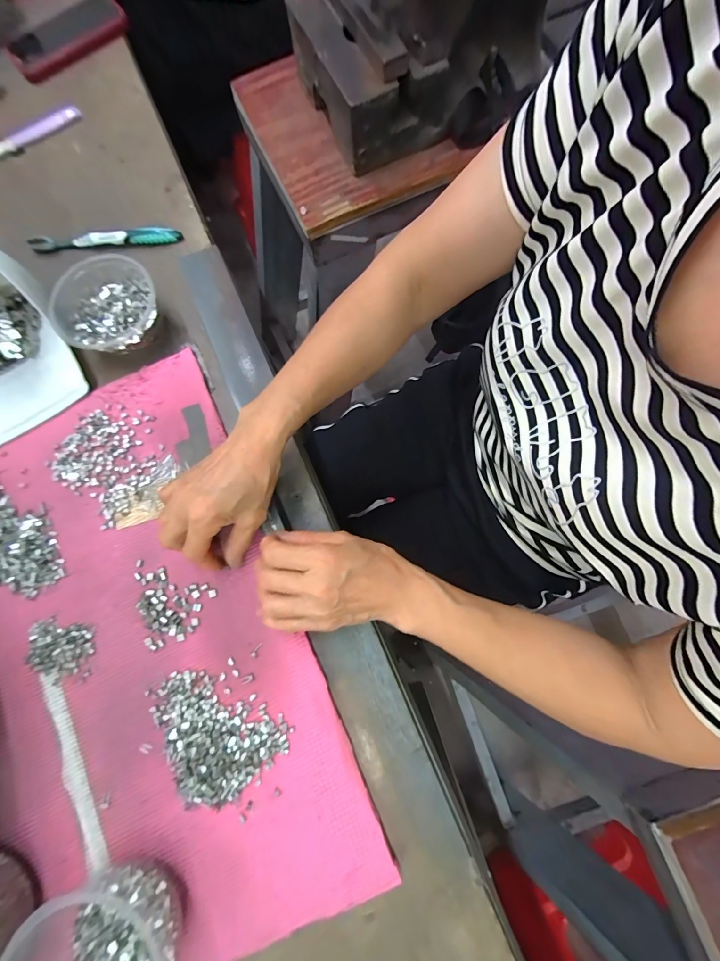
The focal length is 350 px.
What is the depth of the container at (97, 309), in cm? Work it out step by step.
Edge pixels: (48, 305), (158, 305)
Real size across the view ≈ 11.8 cm
Apparent size = 158 − 48 = 110 px
Depth = focal length × real size ÷ apparent size = 350 × 11.8 ÷ 110 = 37.5 cm
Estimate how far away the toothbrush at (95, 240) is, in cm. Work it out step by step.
Edge pixels: (28, 245), (183, 235)
Real size across the view ≈ 18.8 cm
Apparent size = √((183 − 28)² + (245 − 235)²) = 155 px
Depth = focal length × real size ÷ apparent size = 350 × 18.8 ÷ 155 = 42.5 cm
